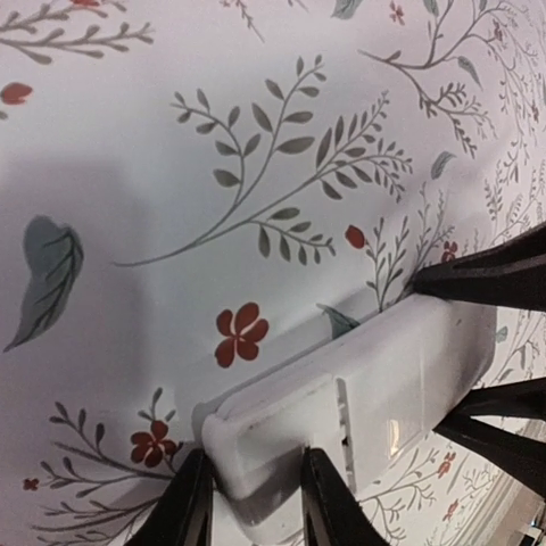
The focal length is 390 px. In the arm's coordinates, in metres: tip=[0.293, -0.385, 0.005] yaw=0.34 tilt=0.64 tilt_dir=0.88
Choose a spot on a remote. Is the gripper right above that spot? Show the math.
Remote: at (396, 375)
Going straight down, the gripper lands at: (257, 467)
Offset right in the picture ≈ 0.045 m
Offset up in the picture ≈ 0.018 m
Picture right, in the arm's axes = (cos(yaw), sin(yaw)) = (cos(0.34), sin(0.34)) = (0.943, 0.333)
Picture up, in the arm's axes = (-sin(yaw), cos(yaw)) = (-0.333, 0.943)
Move = offset right × picture right + offset up × picture up = 0.045 × (0.943, 0.333) + 0.018 × (-0.333, 0.943) = (0.036, 0.032) m
New position = tip + move = (0.293, -0.385) + (0.036, 0.032) = (0.329, -0.353) m
Distance to move = √(0.036² + 0.032²) = 0.048 m
Lined up (within 0.02 m)? 0.048 ≥ 0.02, so no
